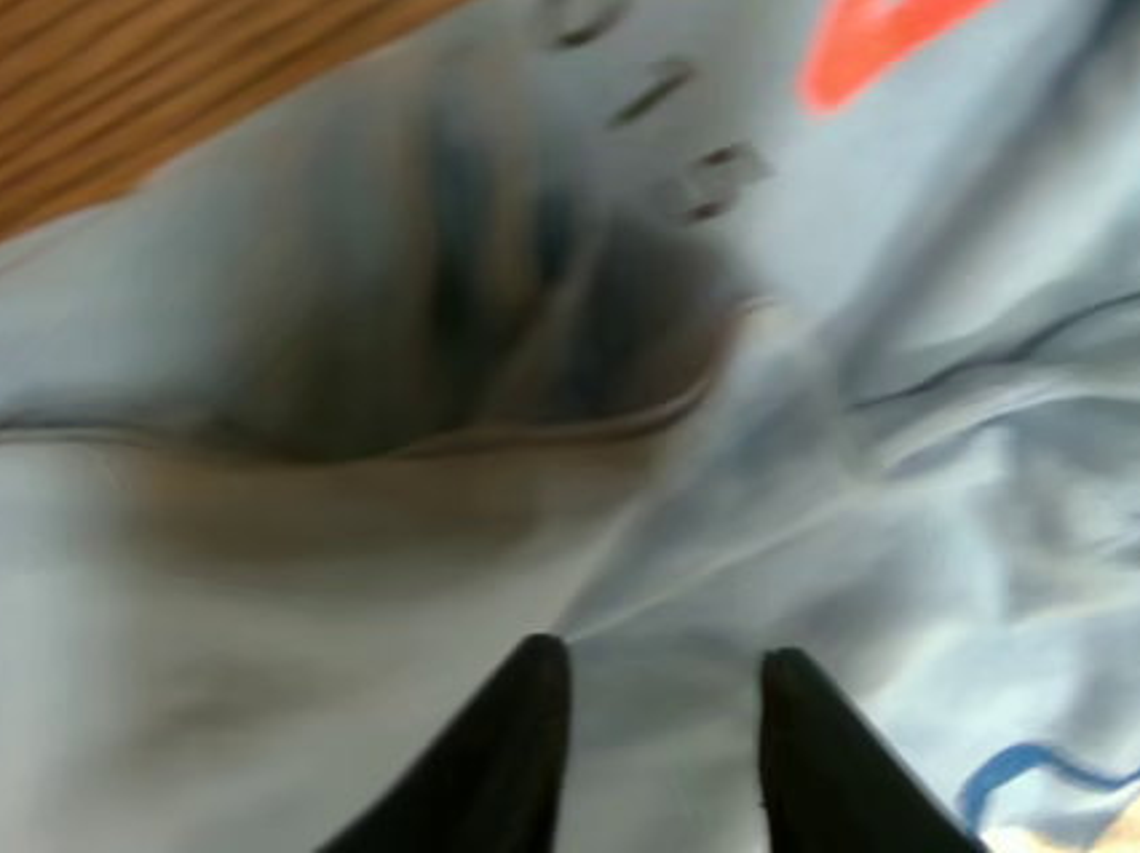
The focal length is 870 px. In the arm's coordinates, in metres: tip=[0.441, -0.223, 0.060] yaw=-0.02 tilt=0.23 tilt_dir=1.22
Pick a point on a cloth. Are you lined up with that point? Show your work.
Cloth: pixel (865, 295)
Where the gripper would land: (641, 512)
Error right in the image ~ 0.036 m
Error up in the image ~ 0.035 m
Image right, in the arm's axes = (cos(yaw), sin(yaw)) = (cos(-0.02), sin(-0.02)) = (1.000, -0.020)
Image up, in the arm's axes = (-sin(yaw), cos(yaw)) = (0.020, 1.000)
Move = error right * image right + error up * image up = 0.036 * (1.000, -0.020) + 0.035 * (0.020, 1.000) = (0.037, 0.034) m
New position = tip + move = (0.441, -0.223) + (0.037, 0.034) = (0.478, -0.189) m
Distance to move = sqrt(0.037**2 + 0.034**2) = 0.050 m
Lined up (within 0.02 m)? 0.050 >= 0.02, so no
